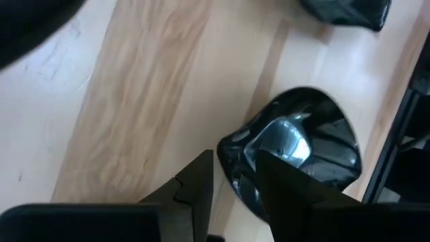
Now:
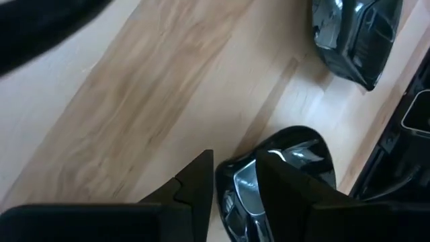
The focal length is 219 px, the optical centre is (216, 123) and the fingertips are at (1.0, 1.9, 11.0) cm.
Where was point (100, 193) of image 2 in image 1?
[125, 188]
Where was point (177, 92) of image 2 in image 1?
[170, 83]
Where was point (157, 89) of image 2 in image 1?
[151, 86]
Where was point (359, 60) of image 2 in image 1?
[355, 0]
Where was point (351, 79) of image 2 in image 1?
[351, 24]
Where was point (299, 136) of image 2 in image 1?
[300, 98]
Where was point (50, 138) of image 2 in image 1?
[71, 149]
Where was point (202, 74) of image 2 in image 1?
[190, 60]
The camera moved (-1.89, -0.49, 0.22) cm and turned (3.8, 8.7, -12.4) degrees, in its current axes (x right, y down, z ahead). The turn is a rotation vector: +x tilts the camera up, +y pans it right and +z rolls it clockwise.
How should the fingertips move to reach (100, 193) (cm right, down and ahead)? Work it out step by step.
In image 1: (125, 188)
Lens distortion: small
With the camera's turn undone = (125, 188) rotated by (-3.8, -8.7, 12.4) degrees = (66, 183)
Parallax in x = 66 - 100 = -34 px
Pixels from centre = 66 - 216 = -150 px
Depth = (focal length · move right - pixels from centre · move ahead) / parallax = (219 · (-1.89) - (-150) · 0.22) / (-34) = (-413.91 - (-33)) / (-34) = -380.91 / (-34) = 11.2 cm
Right of the camera = (x - centre x) · depth / focal length = (100 - 216) · 11.2 / 219 = -5.9 cm
Down from the camera = (y - centre y) · depth / focal length = (193 - 123) · 11.2 / 219 = 3.6 cm
From the fingertips = (right, down, depth) - fingertips = (-5.9, 3.6, 11.2) - (1.0, 1.9, 11.0) = (-6.9, 1.7, 0.2) cm
Is that point where the fingertips would close? no
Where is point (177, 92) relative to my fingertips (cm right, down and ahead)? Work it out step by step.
In image 1: (170, 83)
Lens distortion: small
With the camera's turn undone = (170, 83) rotated by (-3.8, -8.7, 12.4) degrees = (143, 84)
Parallax in x = 143 - 177 = -34 px
Pixels from centre = 143 - 216 = -73 px
Depth = (focal length · move right - pixels from centre · move ahead) / parallax = (219 · (-1.89) - (-73) · 0.22) / (-34) = (-413.91 - (-16.06)) / (-34) = -397.85 / (-34) = 11.7 cm
Right of the camera = (x - centre x) · depth / focal length = (177 - 216) · 11.7 / 219 = -2.1 cm
Down from the camera = (y - centre y) · depth / focal length = (92 - 123) · 11.7 / 219 = -1.7 cm
From the fingertips = (right, down, depth) - fingertips = (-2.1, -1.7, 11.7) - (1.0, 1.9, 11.0) = (-3.1, -3.6, 0.7) cm
Is that point where the fingertips would close? no
